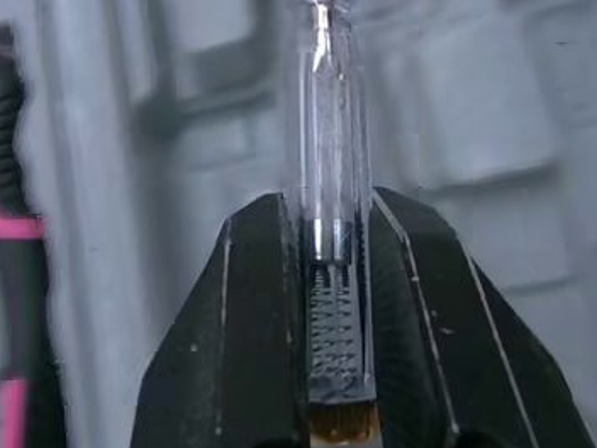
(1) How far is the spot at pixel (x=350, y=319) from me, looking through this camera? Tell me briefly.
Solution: Depth: 0.093 m.
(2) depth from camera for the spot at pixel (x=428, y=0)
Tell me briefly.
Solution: About 0.130 m.
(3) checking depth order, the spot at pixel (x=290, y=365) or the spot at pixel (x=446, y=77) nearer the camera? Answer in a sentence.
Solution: The spot at pixel (x=290, y=365) sits closer.
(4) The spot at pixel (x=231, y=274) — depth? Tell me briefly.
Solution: Roughly 0.072 m from the viewpoint.
